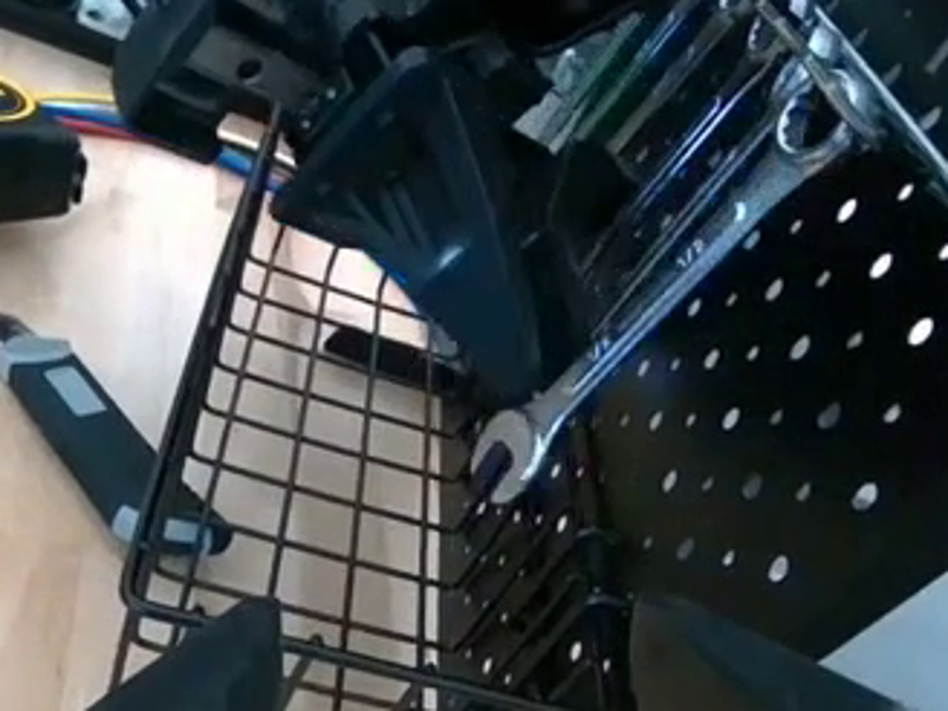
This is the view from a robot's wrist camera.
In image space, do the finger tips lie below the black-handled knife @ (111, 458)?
yes
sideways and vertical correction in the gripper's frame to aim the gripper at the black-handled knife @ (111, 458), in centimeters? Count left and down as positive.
(11.2, 6.9)
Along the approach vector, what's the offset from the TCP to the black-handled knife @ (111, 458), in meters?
0.252
